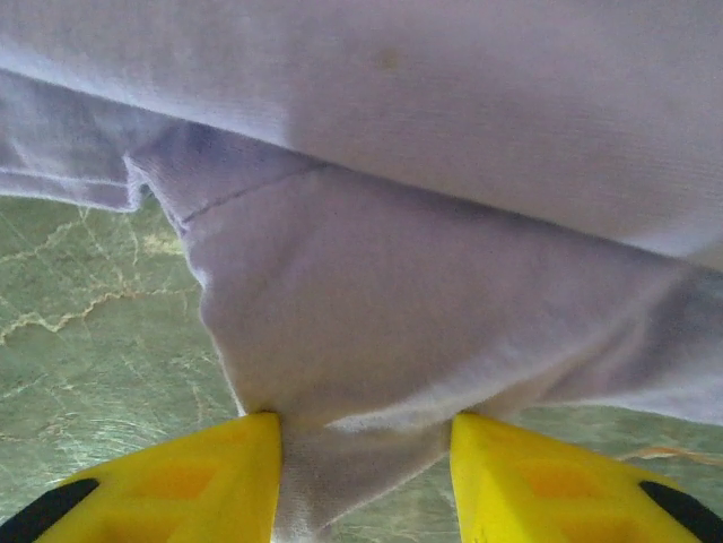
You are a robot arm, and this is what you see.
(1) Depth reading at pixel (409, 208)? Roughly is fine. Don't use digits.
Solution: Nine centimetres
(2) Depth reading at pixel (237, 222)? Roughly is fine. Don't use digits.
Solution: Nine centimetres
(3) whats closer to the camera pixel (316, 467) or pixel (582, 492)
Solution: Pixel (582, 492)
(4) If I'm looking through this camera, how far away is pixel (588, 170)? Roughly is fine. Don't use digits.
Solution: Eight centimetres
(5) How far from the camera would you say pixel (511, 128) is? Roughly is fine. Don't use digits.
Solution: Eight centimetres
